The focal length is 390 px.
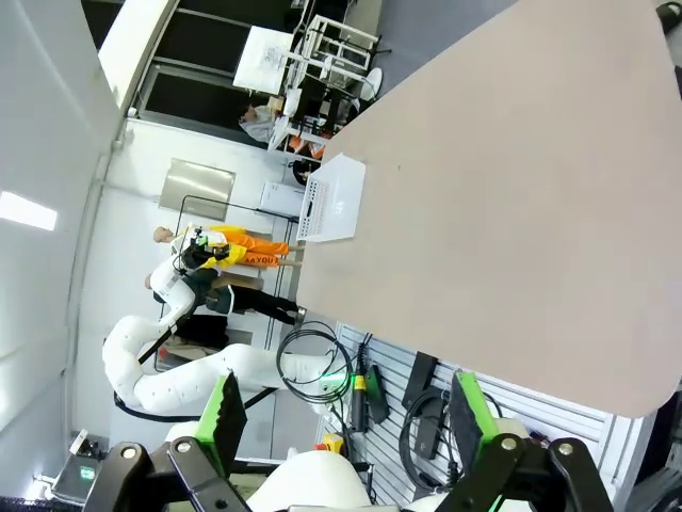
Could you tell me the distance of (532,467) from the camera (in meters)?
0.090

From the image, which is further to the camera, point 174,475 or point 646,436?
point 646,436

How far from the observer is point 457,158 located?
0.610 metres

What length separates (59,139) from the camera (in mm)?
2319

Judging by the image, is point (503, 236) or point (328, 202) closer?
point (503, 236)

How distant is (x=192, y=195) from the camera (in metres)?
4.235

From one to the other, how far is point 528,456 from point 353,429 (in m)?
0.970

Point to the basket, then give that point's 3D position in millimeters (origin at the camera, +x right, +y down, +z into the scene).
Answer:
(333, 198), at (-27, -199, 1090)

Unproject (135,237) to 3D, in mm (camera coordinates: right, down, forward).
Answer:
(-2350, -360, 3978)

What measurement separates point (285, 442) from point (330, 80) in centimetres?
364.1

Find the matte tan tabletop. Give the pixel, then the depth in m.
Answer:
(512, 213), 0.480 m

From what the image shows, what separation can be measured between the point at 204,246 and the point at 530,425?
3.517 feet

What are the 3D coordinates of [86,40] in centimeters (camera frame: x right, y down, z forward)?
(-195.4, -175.0, 211.6)

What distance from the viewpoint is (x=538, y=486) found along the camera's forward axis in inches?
3.45

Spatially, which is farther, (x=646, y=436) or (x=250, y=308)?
(x=250, y=308)

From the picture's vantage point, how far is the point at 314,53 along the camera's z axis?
314.2cm

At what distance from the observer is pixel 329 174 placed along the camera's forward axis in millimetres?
1127

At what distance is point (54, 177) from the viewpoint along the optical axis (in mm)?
2446

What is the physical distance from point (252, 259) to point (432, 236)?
3.449 m
